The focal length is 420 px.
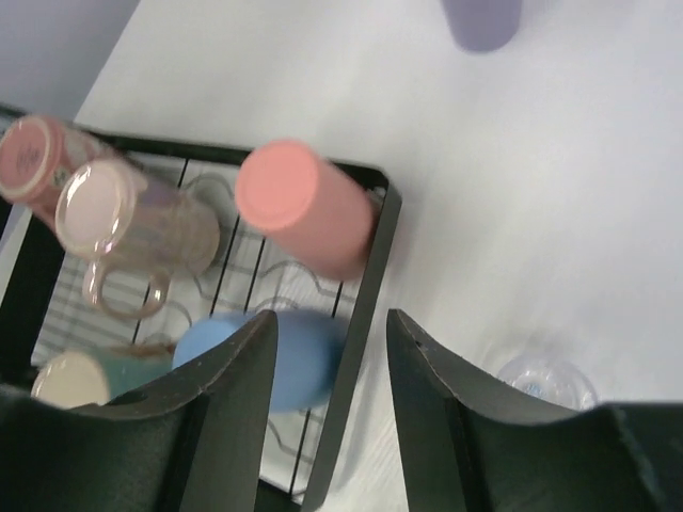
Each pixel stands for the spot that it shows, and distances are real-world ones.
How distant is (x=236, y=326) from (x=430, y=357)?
6.73 inches

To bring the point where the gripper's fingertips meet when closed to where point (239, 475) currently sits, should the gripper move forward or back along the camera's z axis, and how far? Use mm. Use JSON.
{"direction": "back", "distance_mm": 58}

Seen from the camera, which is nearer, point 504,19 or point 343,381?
point 343,381

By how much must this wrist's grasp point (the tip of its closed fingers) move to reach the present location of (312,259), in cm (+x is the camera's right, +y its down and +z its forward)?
(-1.8, -2.0, 16.3)

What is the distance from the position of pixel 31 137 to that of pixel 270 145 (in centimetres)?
26.6

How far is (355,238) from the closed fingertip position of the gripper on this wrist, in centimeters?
16.4

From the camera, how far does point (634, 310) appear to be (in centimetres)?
31.0

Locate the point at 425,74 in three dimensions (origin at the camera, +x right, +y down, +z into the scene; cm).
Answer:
(8.2, -18.1, 40.6)

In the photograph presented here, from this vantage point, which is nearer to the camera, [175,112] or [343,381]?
[343,381]

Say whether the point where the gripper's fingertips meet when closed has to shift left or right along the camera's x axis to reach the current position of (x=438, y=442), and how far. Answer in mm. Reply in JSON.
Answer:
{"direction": "right", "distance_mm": 22}

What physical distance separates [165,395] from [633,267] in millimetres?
351

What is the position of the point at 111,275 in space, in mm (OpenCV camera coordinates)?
(-261, 18, 472)

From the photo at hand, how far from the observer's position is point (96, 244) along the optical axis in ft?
1.06

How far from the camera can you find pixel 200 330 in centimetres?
25.6

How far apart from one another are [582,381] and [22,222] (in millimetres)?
582

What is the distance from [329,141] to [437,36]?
5.77 inches

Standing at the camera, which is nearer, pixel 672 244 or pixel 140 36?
pixel 672 244

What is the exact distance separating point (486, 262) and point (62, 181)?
38.2cm

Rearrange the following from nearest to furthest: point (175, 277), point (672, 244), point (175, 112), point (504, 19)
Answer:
point (672, 244)
point (504, 19)
point (175, 277)
point (175, 112)

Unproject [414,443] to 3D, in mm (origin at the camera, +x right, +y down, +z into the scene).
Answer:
(17, 44, 99)

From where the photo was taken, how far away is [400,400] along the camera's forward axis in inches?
4.63

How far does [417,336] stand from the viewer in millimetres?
114

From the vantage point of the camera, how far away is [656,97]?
0.33m

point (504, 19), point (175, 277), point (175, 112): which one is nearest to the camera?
point (504, 19)

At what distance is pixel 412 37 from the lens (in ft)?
1.37

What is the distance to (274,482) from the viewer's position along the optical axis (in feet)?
1.20

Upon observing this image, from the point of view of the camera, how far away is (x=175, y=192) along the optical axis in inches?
15.11
